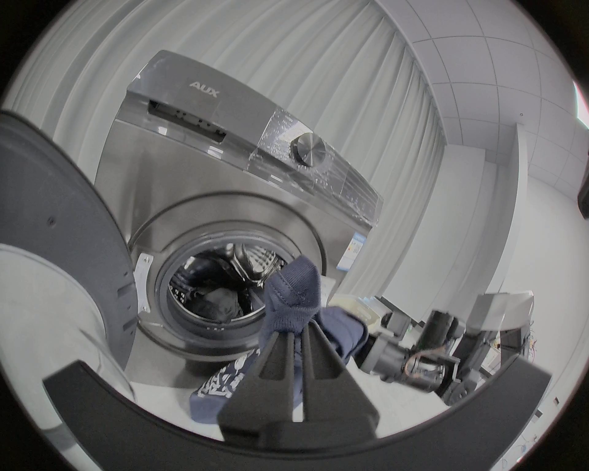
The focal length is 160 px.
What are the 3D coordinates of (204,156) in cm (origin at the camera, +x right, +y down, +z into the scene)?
(-12.3, -10.9, 18.7)

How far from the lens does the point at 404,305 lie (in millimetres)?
1923

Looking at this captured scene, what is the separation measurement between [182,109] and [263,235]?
231 mm

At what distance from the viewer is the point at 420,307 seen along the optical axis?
1.751 metres

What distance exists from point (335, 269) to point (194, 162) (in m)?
0.392

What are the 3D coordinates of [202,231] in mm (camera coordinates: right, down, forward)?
(-148, -6, 234)

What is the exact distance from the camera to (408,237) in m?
1.959

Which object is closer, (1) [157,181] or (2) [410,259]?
(1) [157,181]

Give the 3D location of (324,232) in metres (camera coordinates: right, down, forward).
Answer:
(0.067, -0.006, 0.343)

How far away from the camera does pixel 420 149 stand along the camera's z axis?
1361 millimetres

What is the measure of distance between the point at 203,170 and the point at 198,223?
0.084m

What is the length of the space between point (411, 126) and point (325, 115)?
1120 mm

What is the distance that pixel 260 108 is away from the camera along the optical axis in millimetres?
189

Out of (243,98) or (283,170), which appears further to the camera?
(283,170)

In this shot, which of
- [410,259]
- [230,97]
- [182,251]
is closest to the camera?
[230,97]

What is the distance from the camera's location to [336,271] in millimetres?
422

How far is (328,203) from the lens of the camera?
1.030 ft

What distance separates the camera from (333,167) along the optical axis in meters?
0.288

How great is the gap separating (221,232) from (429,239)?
2609mm

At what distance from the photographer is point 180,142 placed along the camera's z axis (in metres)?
0.164

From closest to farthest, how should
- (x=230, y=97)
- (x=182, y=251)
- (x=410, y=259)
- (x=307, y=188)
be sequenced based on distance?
(x=230, y=97) → (x=182, y=251) → (x=307, y=188) → (x=410, y=259)

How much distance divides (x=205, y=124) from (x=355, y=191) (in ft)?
1.017

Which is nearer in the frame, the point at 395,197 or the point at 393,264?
the point at 395,197
